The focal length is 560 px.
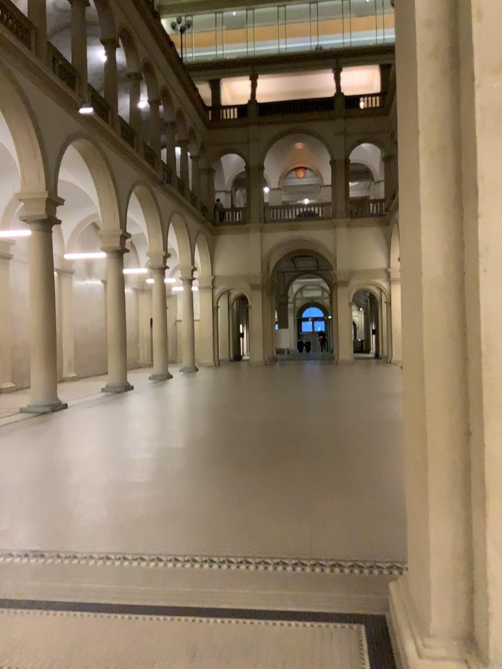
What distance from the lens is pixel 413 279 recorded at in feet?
7.93

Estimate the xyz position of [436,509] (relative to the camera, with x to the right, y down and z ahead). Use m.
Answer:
(0.78, 0.76, 2.32)

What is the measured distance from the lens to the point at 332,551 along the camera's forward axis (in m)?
3.96

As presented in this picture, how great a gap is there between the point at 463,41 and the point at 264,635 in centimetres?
289

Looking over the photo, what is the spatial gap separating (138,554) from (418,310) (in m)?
2.79

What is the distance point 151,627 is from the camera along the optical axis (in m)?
2.99

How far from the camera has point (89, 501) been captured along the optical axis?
16.2 ft

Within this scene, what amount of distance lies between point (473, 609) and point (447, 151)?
183cm

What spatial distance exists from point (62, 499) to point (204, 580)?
1973 millimetres

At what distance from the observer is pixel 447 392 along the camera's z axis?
2.32 metres

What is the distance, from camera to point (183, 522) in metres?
4.56

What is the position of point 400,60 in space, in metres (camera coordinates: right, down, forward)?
(0.72, -1.27, 2.65)

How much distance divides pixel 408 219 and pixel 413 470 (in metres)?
1.11

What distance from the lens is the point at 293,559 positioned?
384 centimetres

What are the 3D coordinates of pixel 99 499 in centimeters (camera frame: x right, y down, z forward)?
(-135, 155, 500)

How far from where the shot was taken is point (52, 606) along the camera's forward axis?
325cm

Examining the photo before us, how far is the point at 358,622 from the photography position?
3.00 metres
